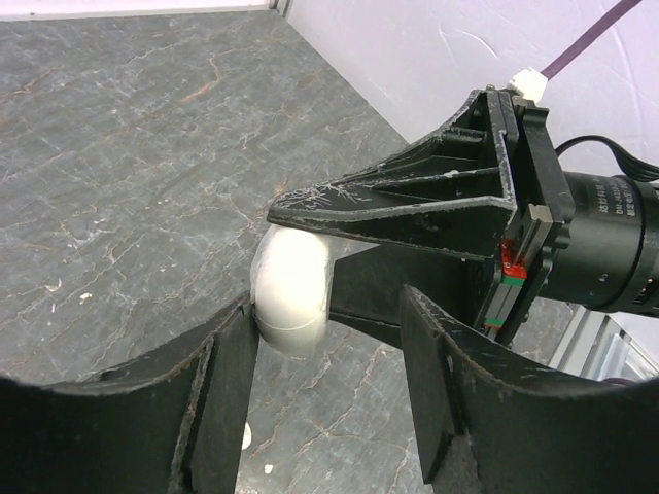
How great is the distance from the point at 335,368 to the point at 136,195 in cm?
25.9

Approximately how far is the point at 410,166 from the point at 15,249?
1.097 ft

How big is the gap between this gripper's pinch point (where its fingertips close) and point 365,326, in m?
0.028

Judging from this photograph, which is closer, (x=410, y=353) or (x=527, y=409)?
(x=527, y=409)

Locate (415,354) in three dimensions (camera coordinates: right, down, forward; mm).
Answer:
(24, 32, 122)

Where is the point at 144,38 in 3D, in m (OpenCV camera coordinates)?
(-0.252, -0.278, 0.528)

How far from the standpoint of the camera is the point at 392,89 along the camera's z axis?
67.1cm

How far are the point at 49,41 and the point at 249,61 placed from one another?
9.66 inches

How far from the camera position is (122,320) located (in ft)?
1.080

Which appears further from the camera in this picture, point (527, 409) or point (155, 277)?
point (155, 277)

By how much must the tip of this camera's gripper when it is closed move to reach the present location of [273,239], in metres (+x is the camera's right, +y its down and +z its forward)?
(-0.020, -0.022, -0.007)

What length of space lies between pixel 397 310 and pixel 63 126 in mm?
414

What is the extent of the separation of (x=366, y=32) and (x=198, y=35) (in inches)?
10.49

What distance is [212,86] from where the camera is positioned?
530mm

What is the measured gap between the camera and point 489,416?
0.213 feet

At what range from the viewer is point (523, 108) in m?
0.178

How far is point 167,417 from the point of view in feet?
0.219

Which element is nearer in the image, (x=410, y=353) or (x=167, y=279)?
(x=410, y=353)

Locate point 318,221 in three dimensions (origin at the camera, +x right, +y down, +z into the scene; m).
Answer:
(-0.006, -0.009, 0.139)

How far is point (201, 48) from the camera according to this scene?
565mm

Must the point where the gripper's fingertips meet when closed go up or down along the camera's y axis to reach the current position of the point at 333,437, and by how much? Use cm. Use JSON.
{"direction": "down", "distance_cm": 14.5}

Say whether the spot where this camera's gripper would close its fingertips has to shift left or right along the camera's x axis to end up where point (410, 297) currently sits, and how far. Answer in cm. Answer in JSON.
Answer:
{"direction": "right", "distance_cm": 2.7}

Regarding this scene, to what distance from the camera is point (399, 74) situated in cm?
65.4

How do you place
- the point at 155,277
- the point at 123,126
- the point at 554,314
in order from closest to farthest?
the point at 155,277, the point at 123,126, the point at 554,314

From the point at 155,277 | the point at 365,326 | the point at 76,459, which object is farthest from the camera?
the point at 155,277

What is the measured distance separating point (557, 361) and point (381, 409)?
0.272 m

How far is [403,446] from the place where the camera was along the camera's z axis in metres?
0.367
